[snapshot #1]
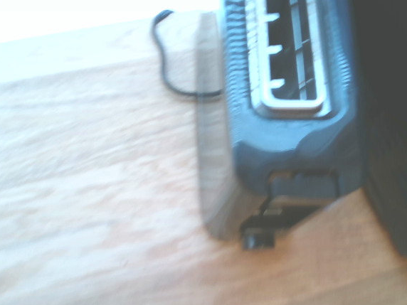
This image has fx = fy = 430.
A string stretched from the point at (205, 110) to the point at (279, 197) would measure 173 millimeters.
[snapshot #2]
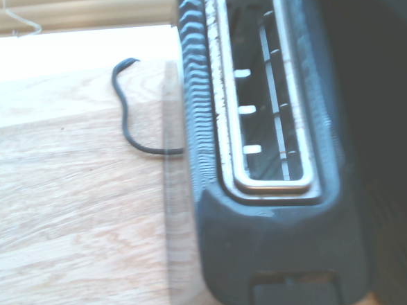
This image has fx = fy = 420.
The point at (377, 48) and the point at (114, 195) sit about 224 millimeters from each other.
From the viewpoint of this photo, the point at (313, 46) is 242 millimeters away.
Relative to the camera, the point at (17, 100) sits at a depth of 367 millimeters.
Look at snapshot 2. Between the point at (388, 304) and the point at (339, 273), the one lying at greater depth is the point at (388, 304).
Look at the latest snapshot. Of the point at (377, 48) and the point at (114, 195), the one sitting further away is the point at (114, 195).
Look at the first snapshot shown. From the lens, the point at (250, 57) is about 265 millimeters away.
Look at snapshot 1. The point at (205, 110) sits 397 millimeters from the camera.
